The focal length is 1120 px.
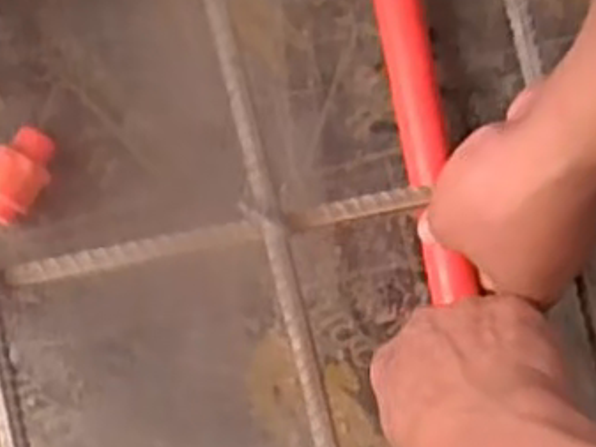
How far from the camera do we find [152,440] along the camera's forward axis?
0.59 m

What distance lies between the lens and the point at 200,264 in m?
0.59

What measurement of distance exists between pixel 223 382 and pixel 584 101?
257mm

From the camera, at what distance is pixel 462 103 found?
0.64 metres

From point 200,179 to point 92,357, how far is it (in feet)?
0.36

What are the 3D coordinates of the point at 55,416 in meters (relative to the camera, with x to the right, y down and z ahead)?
(-0.128, 0.103, 0.594)

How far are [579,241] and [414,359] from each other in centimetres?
9.1

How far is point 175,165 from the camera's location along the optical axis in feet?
2.01

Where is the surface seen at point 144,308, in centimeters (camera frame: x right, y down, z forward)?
(-8.1, 4.6, 59.8)

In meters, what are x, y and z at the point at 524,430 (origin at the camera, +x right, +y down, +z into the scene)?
(0.090, 0.082, 0.436)

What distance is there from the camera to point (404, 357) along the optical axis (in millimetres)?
514

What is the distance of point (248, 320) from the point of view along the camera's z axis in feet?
1.96

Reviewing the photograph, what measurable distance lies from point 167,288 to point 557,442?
0.25 m

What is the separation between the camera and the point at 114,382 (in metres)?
0.60

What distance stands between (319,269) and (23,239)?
0.16m

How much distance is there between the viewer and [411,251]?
0.62 meters

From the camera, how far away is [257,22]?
631 mm
